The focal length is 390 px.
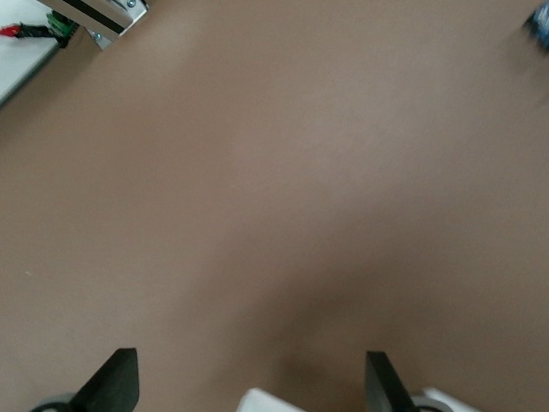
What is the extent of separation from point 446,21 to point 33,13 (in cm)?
49.1

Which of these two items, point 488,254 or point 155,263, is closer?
point 488,254

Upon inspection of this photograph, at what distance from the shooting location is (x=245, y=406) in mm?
334

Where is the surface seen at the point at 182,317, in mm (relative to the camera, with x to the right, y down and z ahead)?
(-118, 144, 497)

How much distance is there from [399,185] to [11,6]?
52.8cm

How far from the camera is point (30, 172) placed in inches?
20.76

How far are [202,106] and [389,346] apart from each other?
361mm

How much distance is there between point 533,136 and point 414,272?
0.189m

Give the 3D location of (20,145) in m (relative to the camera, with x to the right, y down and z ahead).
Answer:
(-0.342, -0.081, 0.527)

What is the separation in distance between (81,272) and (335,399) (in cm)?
37.1

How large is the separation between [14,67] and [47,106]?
2.47 inches

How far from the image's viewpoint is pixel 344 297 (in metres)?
0.454

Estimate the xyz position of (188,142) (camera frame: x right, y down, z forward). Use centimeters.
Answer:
(-10.5, -7.7, 47.9)

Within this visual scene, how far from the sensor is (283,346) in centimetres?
47.3

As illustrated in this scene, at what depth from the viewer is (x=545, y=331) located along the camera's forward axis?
0.411 meters

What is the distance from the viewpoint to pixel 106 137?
0.500 m

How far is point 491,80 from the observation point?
1.331 ft

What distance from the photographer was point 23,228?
0.536m

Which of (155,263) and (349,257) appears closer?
(349,257)

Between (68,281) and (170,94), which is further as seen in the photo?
(68,281)

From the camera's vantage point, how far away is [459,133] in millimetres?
416

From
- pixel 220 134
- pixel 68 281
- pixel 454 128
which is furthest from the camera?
pixel 68 281

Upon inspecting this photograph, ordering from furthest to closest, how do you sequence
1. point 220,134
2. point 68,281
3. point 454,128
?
point 68,281 > point 220,134 > point 454,128
